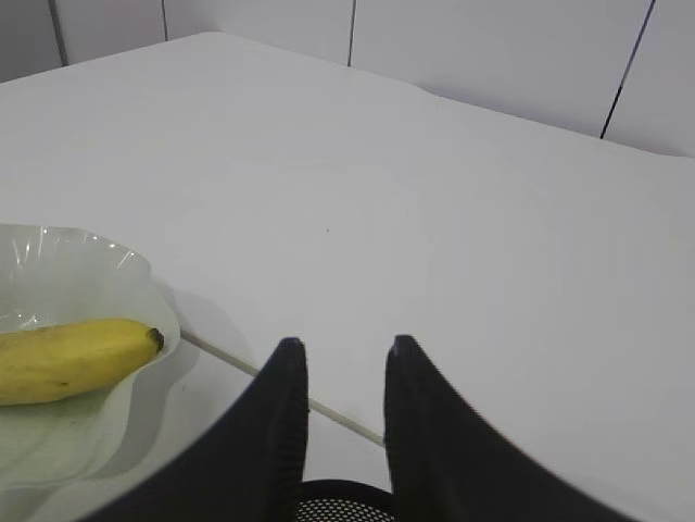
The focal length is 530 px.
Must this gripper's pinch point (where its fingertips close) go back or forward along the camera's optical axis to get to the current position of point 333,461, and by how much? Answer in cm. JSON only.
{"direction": "forward", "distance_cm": 17.0}

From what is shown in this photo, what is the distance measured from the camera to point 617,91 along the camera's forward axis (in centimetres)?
67.8

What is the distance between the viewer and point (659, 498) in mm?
290

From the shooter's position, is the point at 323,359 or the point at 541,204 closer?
the point at 323,359

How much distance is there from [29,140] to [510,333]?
526 millimetres

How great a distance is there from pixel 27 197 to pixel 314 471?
0.371m

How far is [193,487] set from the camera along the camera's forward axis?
0.214ft

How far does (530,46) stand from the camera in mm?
709

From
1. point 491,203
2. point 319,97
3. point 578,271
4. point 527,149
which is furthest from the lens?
point 319,97

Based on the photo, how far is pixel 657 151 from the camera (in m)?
0.688

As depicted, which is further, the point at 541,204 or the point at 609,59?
the point at 609,59

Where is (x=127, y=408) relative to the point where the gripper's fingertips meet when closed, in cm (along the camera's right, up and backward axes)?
(-10.1, -5.2, -12.6)

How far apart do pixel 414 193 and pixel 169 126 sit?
304 millimetres

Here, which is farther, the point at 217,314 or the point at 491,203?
the point at 491,203

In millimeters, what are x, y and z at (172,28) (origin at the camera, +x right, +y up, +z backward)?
(-353, 420, -1070)

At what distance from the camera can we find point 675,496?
291 mm

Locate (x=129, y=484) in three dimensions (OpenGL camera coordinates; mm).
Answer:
(-111, -124, -272)

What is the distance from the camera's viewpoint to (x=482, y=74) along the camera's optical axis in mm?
763

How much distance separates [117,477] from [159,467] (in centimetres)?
2.0

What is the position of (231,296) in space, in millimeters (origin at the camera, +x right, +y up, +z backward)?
(-87, -42, -396)

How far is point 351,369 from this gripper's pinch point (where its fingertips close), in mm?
233

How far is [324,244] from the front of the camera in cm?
46.0

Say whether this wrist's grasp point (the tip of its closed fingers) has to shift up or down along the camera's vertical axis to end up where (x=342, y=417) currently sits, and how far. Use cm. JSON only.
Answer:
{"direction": "down", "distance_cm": 7.9}

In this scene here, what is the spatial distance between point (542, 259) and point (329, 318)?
0.670 ft

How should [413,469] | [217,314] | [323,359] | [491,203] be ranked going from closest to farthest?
1. [413,469]
2. [323,359]
3. [217,314]
4. [491,203]

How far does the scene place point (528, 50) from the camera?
0.714 m

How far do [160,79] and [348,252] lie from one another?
0.472 meters
